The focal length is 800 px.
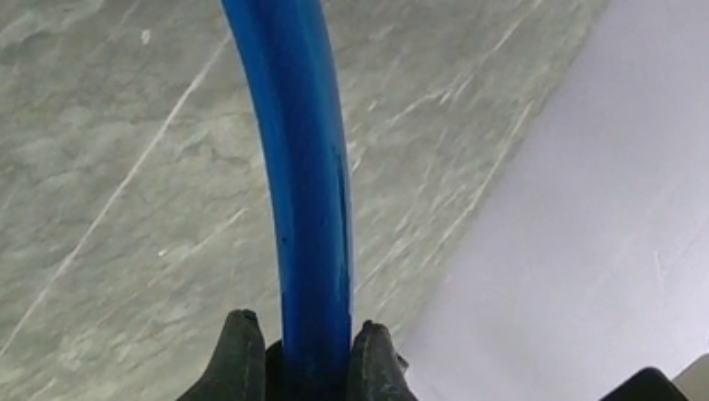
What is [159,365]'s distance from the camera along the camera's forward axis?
0.383 m

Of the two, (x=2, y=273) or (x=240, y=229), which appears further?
(x=240, y=229)

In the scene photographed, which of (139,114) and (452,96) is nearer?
(139,114)

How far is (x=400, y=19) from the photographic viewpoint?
364 millimetres

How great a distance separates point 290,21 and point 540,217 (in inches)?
24.97

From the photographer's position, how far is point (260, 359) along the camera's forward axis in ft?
0.375

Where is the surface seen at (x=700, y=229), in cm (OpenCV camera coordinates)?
(27.7, 2.3, 63.3)

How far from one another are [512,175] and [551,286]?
0.104 m

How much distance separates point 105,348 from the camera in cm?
33.6

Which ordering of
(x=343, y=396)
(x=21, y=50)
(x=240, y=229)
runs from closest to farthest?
(x=343, y=396) → (x=21, y=50) → (x=240, y=229)

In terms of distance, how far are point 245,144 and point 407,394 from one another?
234mm

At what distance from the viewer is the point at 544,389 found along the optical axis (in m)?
0.720

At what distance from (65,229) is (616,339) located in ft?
1.752

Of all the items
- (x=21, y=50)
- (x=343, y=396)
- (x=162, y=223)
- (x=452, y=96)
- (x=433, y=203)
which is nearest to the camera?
(x=343, y=396)

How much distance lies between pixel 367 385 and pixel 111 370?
0.275m

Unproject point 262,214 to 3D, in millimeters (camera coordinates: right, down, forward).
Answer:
(-43, 7, 373)

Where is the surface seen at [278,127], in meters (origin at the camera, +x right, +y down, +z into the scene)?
(-0.009, -0.009, 0.100)

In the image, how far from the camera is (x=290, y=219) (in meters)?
0.107

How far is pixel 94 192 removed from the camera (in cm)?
27.1

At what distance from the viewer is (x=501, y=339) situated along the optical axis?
2.416 ft

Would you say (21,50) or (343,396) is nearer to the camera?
(343,396)

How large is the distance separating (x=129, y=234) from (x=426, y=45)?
180 mm

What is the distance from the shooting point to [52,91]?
23.0cm
